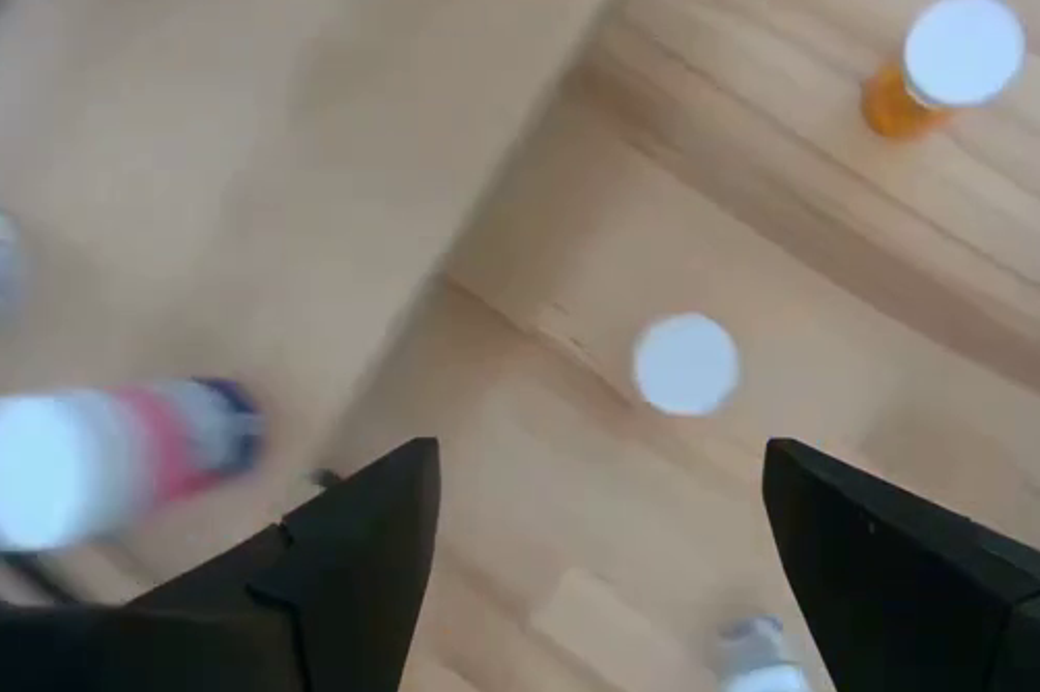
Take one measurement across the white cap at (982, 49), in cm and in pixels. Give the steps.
Real size: about 4.5 cm
Edge pixels: (906, 49), (1024, 49)
Size in pixels = 1024 - 906 = 118 px
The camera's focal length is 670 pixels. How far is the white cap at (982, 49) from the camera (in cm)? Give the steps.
Distance from the camera = focal length * real size / size in pixels = 670 * 4.5 / 118 = 25.6 cm
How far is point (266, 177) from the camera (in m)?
0.233
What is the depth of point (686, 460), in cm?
36.0
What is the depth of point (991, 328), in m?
0.335
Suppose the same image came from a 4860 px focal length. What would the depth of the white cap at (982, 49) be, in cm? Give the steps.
Distance from the camera = focal length * real size / size in pixels = 4860 * 4.5 / 118 = 185.3 cm
